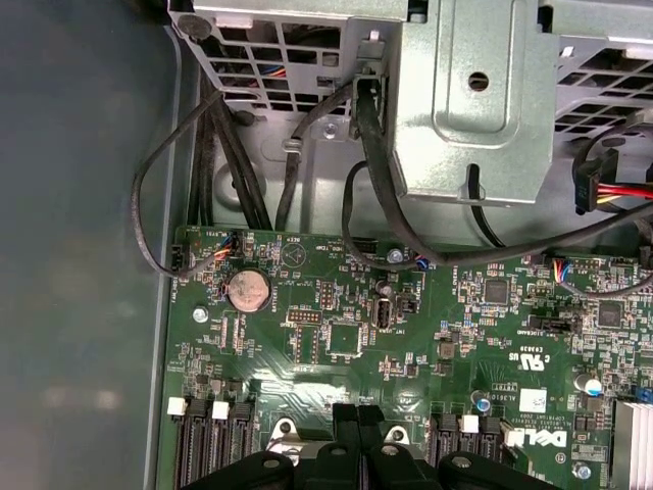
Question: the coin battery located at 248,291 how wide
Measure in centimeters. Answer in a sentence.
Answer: To fit around the coin battery located at 248,291, the fingers should spread 2.1 cm.

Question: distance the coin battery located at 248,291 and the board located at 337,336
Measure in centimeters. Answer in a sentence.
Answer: The real-world distance between the coin battery located at 248,291 and the board located at 337,336 is approximately 4.9 cm.

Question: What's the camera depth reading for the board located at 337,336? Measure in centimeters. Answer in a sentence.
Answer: The distance from the camera to the board located at 337,336 is 20.1 cm.

